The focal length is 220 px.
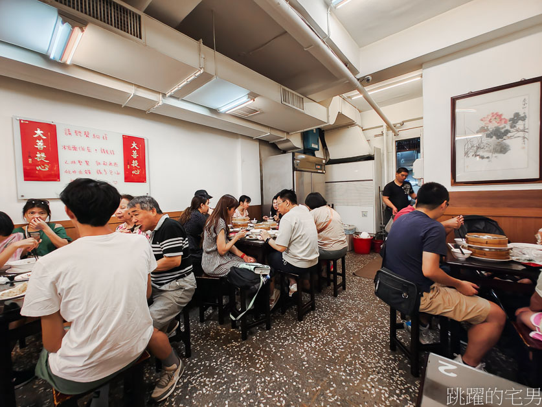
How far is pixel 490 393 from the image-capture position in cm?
108

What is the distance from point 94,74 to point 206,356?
322cm

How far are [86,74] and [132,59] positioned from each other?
25.9 inches

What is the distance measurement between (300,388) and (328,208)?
76.0 inches

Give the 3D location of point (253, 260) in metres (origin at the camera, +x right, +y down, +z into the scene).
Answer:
(-0.19, 0.63, 2.38)

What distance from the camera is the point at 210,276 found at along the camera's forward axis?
2188 millimetres

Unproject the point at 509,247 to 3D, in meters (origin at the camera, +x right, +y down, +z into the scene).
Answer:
(1.89, 0.35, 1.71)

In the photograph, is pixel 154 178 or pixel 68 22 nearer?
pixel 68 22

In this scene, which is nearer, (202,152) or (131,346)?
(131,346)

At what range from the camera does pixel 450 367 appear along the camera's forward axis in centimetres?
122

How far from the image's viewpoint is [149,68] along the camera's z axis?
239 centimetres

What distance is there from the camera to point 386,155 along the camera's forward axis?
19.0 ft

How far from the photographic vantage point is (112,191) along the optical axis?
111cm

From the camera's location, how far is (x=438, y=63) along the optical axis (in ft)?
9.71

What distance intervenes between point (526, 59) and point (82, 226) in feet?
14.5

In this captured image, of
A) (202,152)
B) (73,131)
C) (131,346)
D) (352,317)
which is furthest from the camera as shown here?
(202,152)

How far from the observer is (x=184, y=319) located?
1.86m

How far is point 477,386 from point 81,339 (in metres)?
1.96

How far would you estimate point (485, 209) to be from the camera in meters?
2.68

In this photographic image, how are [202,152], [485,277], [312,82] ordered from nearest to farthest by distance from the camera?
[485,277]
[312,82]
[202,152]

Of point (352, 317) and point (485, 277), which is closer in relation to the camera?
point (485, 277)

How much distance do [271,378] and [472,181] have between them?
127 inches

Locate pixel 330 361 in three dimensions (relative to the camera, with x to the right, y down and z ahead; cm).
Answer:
(49, 130, 176)
